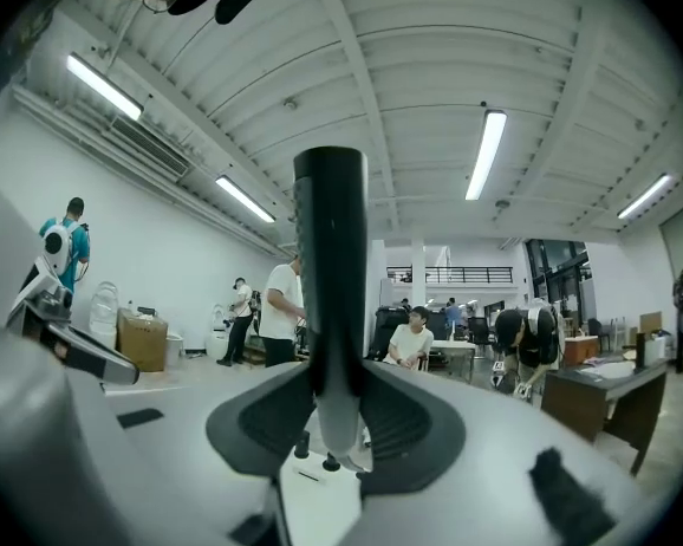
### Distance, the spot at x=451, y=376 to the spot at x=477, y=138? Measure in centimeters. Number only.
322.3

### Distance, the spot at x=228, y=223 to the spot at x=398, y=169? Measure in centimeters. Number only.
325.8

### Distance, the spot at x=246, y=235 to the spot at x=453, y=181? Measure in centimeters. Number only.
402.9

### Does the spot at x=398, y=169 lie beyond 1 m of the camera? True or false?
True

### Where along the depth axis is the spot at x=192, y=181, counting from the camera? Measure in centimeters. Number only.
230.7

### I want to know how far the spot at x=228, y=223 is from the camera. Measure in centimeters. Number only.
319.0

